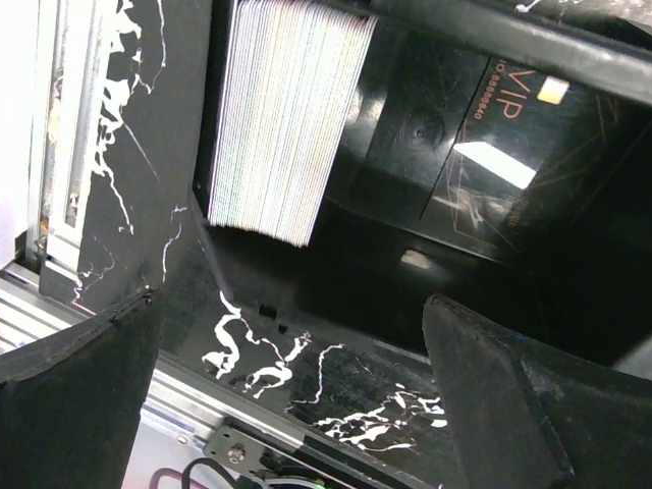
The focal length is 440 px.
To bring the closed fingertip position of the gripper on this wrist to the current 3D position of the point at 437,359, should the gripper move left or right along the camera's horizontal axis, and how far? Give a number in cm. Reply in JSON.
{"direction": "right", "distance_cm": 4.6}

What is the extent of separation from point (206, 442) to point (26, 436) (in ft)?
1.21

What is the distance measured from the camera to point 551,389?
0.08 metres

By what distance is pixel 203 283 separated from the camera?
0.28 metres

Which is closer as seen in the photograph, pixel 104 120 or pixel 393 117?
pixel 393 117

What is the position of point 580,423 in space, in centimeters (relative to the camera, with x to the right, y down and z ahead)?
(3.9, 2.8, 7.0)

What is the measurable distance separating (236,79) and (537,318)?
162 mm

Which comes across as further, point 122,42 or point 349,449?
point 349,449

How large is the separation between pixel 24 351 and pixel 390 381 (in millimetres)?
244

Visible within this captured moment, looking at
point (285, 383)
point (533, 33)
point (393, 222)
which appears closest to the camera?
point (533, 33)

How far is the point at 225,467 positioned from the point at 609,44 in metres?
0.42

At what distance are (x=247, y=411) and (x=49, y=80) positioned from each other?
0.919 ft

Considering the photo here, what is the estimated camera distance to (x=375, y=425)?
328 millimetres

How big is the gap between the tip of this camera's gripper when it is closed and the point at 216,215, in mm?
51

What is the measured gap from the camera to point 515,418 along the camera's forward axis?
9.0cm

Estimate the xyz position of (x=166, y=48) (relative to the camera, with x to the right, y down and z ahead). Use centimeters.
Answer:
(-7.2, -8.9, 19.5)

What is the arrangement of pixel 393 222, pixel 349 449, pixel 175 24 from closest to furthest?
pixel 175 24 → pixel 393 222 → pixel 349 449

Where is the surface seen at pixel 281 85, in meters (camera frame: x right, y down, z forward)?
(-0.014, -0.050, 0.138)

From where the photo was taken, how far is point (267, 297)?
16.5 cm

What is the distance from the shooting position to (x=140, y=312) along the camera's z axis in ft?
0.41

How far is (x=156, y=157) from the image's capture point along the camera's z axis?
230mm

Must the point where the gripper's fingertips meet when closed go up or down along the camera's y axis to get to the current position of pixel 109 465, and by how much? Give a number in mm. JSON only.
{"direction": "down", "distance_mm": 36}

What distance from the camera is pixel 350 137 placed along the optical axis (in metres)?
0.20

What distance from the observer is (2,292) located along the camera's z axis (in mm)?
343

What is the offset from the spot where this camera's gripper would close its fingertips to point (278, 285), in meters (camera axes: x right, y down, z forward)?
(-0.007, -0.003, 0.022)

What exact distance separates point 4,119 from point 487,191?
0.29 meters

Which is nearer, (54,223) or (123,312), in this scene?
(123,312)
